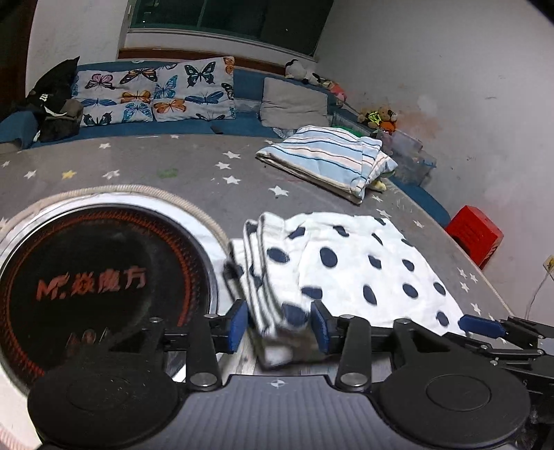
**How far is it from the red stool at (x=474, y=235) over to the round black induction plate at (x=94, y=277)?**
1.51 m

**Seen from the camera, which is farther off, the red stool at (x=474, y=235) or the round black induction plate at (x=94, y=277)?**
The red stool

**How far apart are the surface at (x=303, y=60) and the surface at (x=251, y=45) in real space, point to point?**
0.65 m

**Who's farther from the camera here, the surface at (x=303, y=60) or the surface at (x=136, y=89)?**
The surface at (x=303, y=60)

